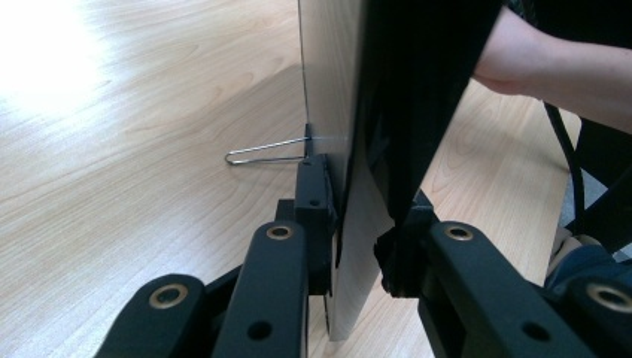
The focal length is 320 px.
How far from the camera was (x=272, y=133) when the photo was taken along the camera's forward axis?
0.999ft

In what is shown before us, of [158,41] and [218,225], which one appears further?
[158,41]

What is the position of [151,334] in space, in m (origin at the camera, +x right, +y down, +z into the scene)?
(-0.026, 0.025, 0.051)

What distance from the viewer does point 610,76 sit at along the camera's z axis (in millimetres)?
304

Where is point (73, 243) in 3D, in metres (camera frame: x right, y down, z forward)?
(-0.155, 0.041, 0.205)

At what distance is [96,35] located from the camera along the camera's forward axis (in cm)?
31.1

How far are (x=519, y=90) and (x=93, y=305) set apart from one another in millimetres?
388

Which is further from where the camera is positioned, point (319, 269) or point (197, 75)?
point (197, 75)

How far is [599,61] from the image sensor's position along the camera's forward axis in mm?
301

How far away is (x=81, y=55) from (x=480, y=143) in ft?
1.402

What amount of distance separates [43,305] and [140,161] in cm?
11.0

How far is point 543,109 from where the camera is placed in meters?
0.479

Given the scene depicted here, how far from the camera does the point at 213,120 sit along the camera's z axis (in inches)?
11.55

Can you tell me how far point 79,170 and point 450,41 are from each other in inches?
10.56

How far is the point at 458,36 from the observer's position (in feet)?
0.133

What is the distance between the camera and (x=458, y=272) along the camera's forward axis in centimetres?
6.2
